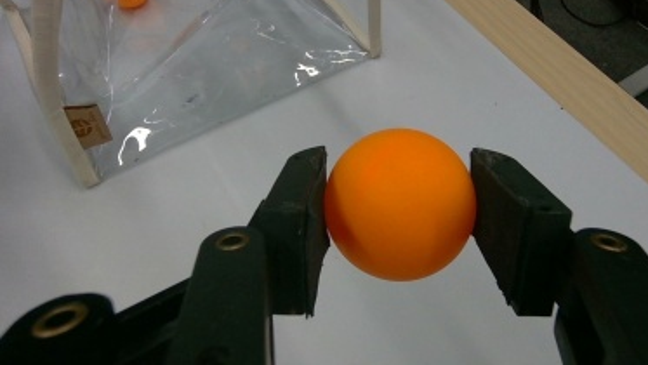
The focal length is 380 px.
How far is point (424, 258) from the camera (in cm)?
8.2
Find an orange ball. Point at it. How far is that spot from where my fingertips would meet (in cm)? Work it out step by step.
Where the fingertips would meet: at (397, 178), depth ≈ 11.2 cm
Orange ball: at (400, 204), depth ≈ 7.9 cm
Ahead = object depth - fingertip depth = 7.9 - 11.2 = -3.3 cm
Right of the fingertips ≈ -0.2 cm
Down from the fingertips ≈ 0.4 cm
Distance = √(ahead² + right² + down²) = √((-3.3)² + (-0.2)² + 0.4²) = 3.3 cm
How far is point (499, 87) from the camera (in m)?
0.33
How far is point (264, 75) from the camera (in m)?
0.32
